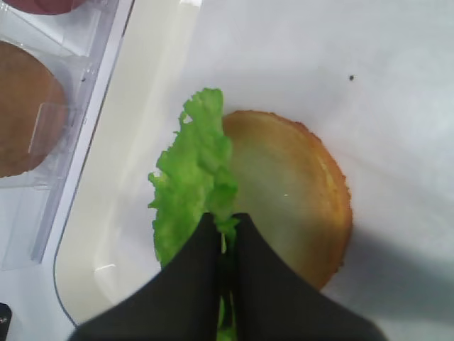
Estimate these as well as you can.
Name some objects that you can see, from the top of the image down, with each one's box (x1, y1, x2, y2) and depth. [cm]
- white tray: [56, 0, 454, 341]; 14.4 cm
- clear plastic container: [0, 0, 118, 269]; 27.2 cm
- round bread bun: [0, 41, 67, 178]; 24.4 cm
- round bread bun: [223, 111, 352, 289]; 14.5 cm

